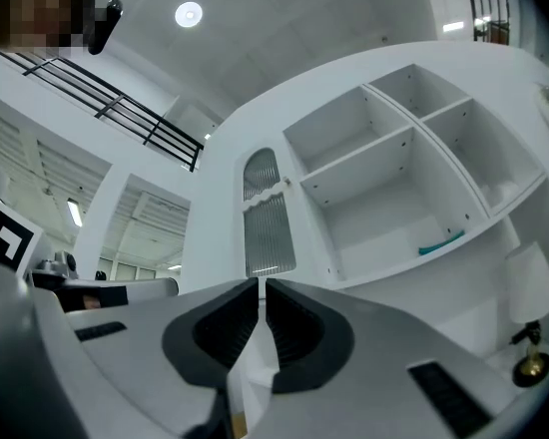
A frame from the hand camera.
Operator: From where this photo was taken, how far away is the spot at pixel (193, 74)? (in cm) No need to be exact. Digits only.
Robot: 231
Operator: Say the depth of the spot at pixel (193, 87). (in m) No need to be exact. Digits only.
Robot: 2.59
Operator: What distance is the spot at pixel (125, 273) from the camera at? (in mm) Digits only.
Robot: 4460
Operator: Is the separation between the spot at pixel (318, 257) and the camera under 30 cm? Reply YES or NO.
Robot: NO
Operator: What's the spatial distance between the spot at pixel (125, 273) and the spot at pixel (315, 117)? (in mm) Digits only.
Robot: 8018
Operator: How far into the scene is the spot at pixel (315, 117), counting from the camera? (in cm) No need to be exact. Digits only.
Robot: 57
